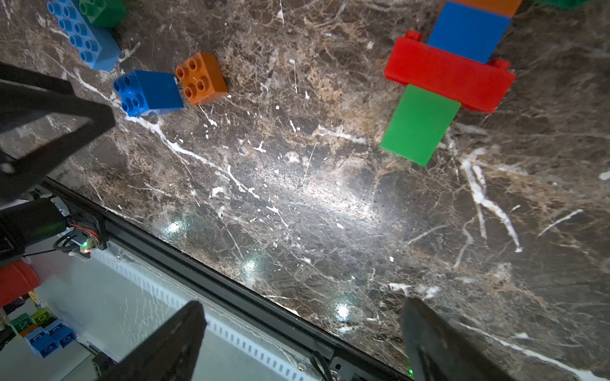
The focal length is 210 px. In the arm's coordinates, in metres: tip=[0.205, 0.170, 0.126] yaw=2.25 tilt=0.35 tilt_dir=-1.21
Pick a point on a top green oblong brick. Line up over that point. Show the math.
Top green oblong brick: pixel (105, 12)
Where the gripper would land: (348, 202)
Gap right in the image ≈ -0.239 m
Gap up in the image ≈ 0.157 m
Image right, in the arm's axes = (cos(yaw), sin(yaw)) = (cos(2.25), sin(2.25)) = (-0.628, 0.778)
Image up, in the arm's axes = (-sin(yaw), cos(yaw)) = (-0.778, -0.628)
Move = gap right × image right + gap up × image up = -0.239 × (-0.628, 0.778) + 0.157 × (-0.778, -0.628) = (0.028, -0.285) m
Goal = tip + move = (0.205, 0.170) + (0.028, -0.285) = (0.233, -0.115) m
Length of the move = √(0.028² + (-0.285)²) = 0.286 m
Lined up before moving (within 0.02 m)? 0.286 ≥ 0.02, so no
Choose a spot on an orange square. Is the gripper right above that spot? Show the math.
Orange square: pixel (198, 72)
Where the gripper would land: (348, 202)
Gap right in the image ≈ -0.135 m
Gap up in the image ≈ 0.105 m
Image right, in the arm's axes = (cos(yaw), sin(yaw)) = (cos(2.25), sin(2.25)) = (-0.628, 0.778)
Image up, in the arm's axes = (-sin(yaw), cos(yaw)) = (-0.778, -0.628)
Move = gap right × image right + gap up × image up = -0.135 × (-0.628, 0.778) + 0.105 × (-0.778, -0.628) = (0.003, -0.171) m
Goal = tip + move = (0.205, 0.170) + (0.003, -0.171) = (0.208, -0.001) m
Length of the move = √(0.003² + (-0.171)²) = 0.171 m
Lined up (within 0.02 m)? 0.171 ≥ 0.02, so no
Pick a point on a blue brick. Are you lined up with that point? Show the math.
Blue brick: pixel (469, 29)
Where the gripper would land: (348, 202)
Gap right in the image ≈ 0.060 m
Gap up in the image ≈ 0.116 m
Image right, in the arm's axes = (cos(yaw), sin(yaw)) = (cos(2.25), sin(2.25)) = (-0.628, 0.778)
Image up, in the arm's axes = (-sin(yaw), cos(yaw)) = (-0.778, -0.628)
Move = gap right × image right + gap up × image up = 0.060 × (-0.628, 0.778) + 0.116 × (-0.778, -0.628) = (-0.128, -0.026) m
Goal = tip + move = (0.205, 0.170) + (-0.128, -0.026) = (0.077, 0.144) m
Length of the move = √((-0.128)² + (-0.026)²) = 0.131 m
Lined up (within 0.02 m)? 0.131 ≥ 0.02, so no
